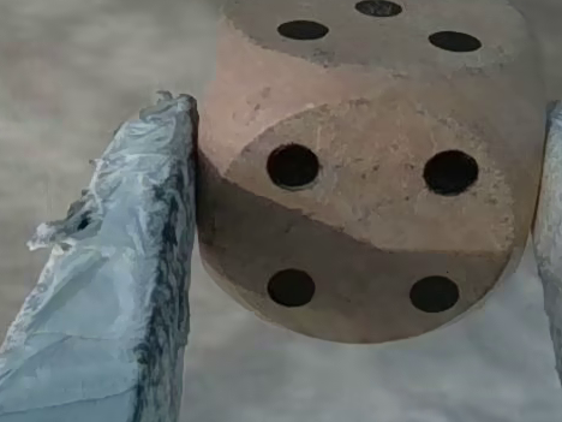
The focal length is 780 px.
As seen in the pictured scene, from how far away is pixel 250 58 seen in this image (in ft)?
0.414

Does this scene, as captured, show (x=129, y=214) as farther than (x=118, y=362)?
Yes

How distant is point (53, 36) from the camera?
10.26 inches

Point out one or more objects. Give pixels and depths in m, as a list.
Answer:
- tan die (371,143): 0.121 m

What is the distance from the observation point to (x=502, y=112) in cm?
12.3

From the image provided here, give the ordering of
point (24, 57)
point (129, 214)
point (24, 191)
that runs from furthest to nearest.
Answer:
1. point (24, 191)
2. point (24, 57)
3. point (129, 214)

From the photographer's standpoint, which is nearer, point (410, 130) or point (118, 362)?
point (118, 362)

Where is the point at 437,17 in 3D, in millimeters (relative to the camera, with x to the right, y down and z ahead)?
(28, -34, 137)

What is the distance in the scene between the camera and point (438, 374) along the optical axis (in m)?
0.290

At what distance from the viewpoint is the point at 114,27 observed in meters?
0.251

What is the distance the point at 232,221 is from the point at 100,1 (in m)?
0.143

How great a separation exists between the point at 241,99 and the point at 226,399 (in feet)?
0.756

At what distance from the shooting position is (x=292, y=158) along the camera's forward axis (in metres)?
0.128

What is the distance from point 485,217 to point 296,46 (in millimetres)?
41

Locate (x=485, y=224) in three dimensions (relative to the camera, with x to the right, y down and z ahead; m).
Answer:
(0.034, 0.002, 0.127)

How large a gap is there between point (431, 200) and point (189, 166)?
41mm

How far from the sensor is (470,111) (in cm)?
11.9

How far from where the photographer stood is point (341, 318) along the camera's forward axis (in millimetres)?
140
